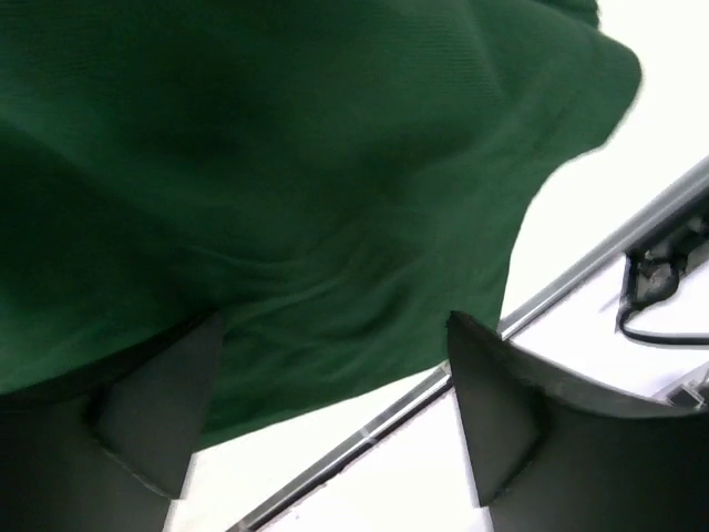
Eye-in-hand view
Find which of the spot at pixel x=191, y=514 and the spot at pixel x=574, y=391 lies farther from the camera. Reply in plain English.
Answer:
The spot at pixel x=191, y=514 is deeper.
If I'm looking through this camera, how far away is the spot at pixel x=630, y=410 in cm? A rough figure will do. Reply in plain English.
Answer:
I'd estimate 6 centimetres.
If I'm looking through this camera, how far away is the spot at pixel x=329, y=157 in cm? A rough figure will do. Reply in plain English.
Answer:
13 centimetres.
Depth to the spot at pixel x=149, y=417, please. Give it in cm. A rough figure will do. Reply in plain English.
Answer:
The depth is 10 centimetres.
